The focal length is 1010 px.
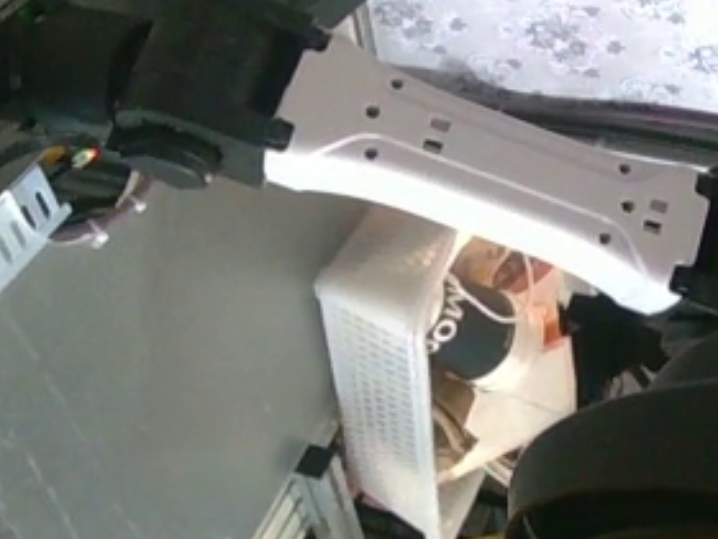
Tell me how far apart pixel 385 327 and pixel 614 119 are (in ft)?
0.81

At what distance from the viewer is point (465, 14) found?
30.95 inches

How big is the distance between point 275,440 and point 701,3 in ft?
1.58

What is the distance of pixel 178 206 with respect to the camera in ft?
2.16

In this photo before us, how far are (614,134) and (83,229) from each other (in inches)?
16.46

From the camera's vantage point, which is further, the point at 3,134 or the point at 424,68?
the point at 424,68

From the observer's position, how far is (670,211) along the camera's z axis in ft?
1.45

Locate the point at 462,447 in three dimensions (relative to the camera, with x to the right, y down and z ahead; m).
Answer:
(0.092, 0.155, 0.885)

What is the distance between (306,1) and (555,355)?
0.40 metres

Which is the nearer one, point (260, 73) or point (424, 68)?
point (260, 73)

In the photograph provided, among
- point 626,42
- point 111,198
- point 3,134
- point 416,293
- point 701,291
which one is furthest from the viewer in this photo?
point 416,293

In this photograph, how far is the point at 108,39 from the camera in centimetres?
47.3

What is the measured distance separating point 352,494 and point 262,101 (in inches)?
25.19

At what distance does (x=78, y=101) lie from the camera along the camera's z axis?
48.0cm

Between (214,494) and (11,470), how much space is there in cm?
22.4

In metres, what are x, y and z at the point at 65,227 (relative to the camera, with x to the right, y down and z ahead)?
(-0.155, -0.024, 0.574)

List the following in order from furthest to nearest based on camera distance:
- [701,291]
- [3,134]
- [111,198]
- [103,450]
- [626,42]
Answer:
[626,42] > [103,450] > [111,198] > [3,134] > [701,291]

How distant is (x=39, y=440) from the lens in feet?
1.95

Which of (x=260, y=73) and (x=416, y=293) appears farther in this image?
(x=416, y=293)

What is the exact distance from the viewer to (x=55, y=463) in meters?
0.61

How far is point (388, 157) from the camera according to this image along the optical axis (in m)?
0.44

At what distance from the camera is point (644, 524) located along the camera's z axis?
0.07 metres

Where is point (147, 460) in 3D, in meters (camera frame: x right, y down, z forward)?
(-0.134, 0.124, 0.696)
